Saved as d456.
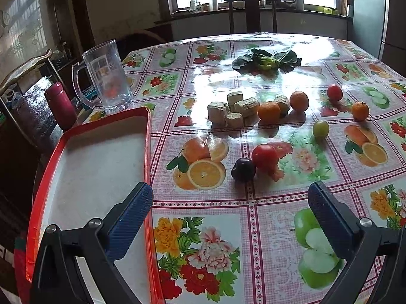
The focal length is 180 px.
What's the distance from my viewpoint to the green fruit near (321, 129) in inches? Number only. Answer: 9.4
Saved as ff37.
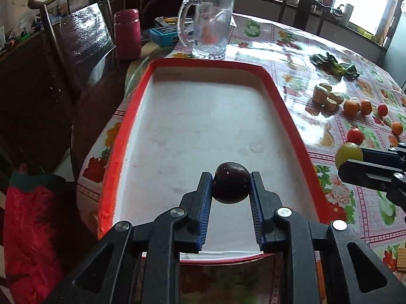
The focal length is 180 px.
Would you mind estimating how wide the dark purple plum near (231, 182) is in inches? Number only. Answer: 0.9
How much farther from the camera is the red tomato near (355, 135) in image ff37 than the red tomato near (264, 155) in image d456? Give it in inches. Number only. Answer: 1.9
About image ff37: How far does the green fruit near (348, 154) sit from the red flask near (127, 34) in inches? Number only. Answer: 19.3
